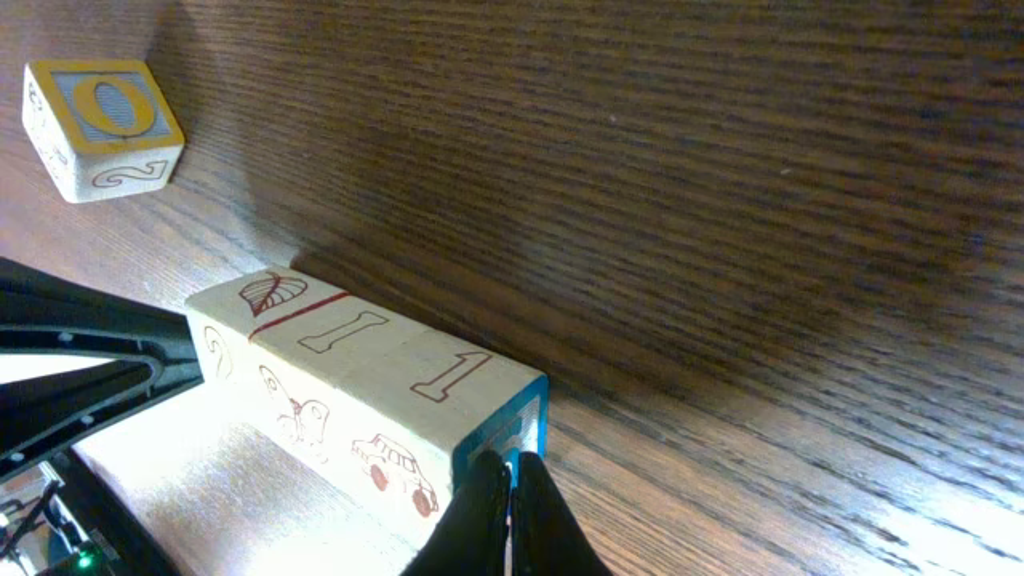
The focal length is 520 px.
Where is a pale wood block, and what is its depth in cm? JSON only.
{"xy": [378, 397], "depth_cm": 9.7}
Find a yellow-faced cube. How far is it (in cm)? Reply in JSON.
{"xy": [98, 119], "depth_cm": 15.1}
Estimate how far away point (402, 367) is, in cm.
10.7
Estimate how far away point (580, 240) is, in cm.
9.4
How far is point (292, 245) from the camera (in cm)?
15.1
